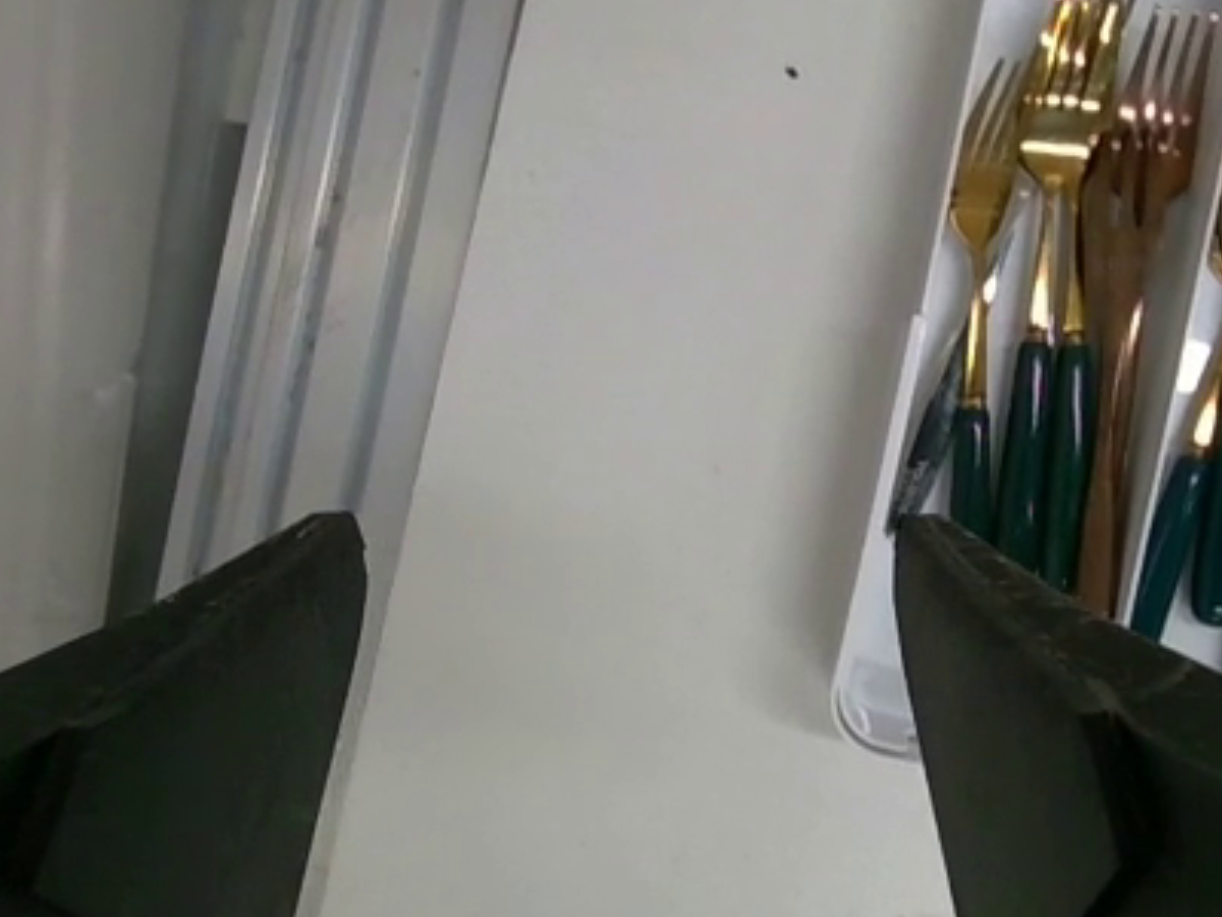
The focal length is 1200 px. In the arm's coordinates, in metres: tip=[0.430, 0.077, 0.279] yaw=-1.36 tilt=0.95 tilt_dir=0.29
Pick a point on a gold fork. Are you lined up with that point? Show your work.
Gold fork: pixel (1073, 62)
Spot straight below the gripper: (734, 499)
Error right in the image ≈ 0.112 m
Error up in the image ≈ 0.140 m
Image right, in the arm's axes = (cos(yaw), sin(yaw)) = (cos(-1.36), sin(-1.36)) = (0.209, -0.978)
Image up, in the arm's axes = (-sin(yaw), cos(yaw)) = (0.978, 0.209)
Move = error right * image right + error up * image up = 0.112 * (0.209, -0.978) + 0.140 * (0.978, 0.209) = (0.160, -0.080) m
New position = tip + move = (0.430, 0.077) + (0.160, -0.080) = (0.590, -0.003) m
Distance to move = sqrt(0.160^2 + (-0.080)^2) = 0.179 m
Lined up (within 0.02 m)? 0.179 >= 0.02, so no
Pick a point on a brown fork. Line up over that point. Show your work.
Brown fork: pixel (1141, 163)
Spot straight below the gripper: (734, 499)
Error right in the image ≈ 0.132 m
Error up in the image ≈ 0.107 m
Image right, in the arm's axes = (cos(yaw), sin(yaw)) = (cos(-1.36), sin(-1.36)) = (0.209, -0.978)
Image up, in the arm's axes = (-sin(yaw), cos(yaw)) = (0.978, 0.209)
Move = error right * image right + error up * image up = 0.132 * (0.209, -0.978) + 0.107 * (0.978, 0.209) = (0.132, -0.107) m
New position = tip + move = (0.430, 0.077) + (0.132, -0.107) = (0.562, -0.030) m
Distance to move = sqrt(0.132^2 + (-0.107)^2) = 0.170 m
Lined up to begin with (within 0.02 m)? 0.170 >= 0.02, so no
